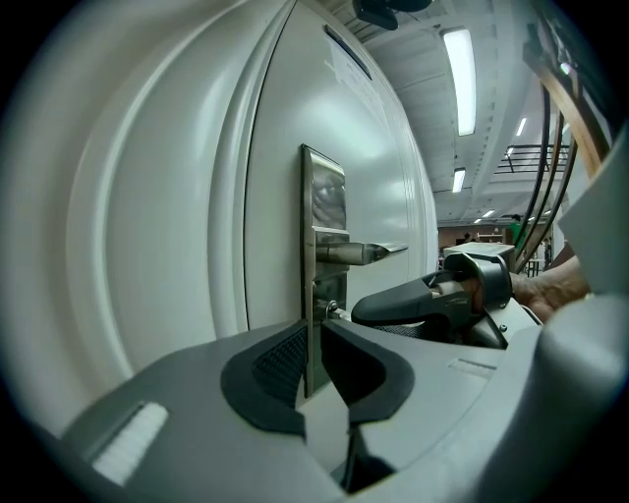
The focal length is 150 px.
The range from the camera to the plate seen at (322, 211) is 17 cm.
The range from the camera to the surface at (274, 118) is 13 cm.
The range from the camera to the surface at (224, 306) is 9 cm.
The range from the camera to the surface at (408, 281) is 51 cm.
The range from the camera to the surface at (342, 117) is 22 cm.
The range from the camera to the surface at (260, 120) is 12 cm.
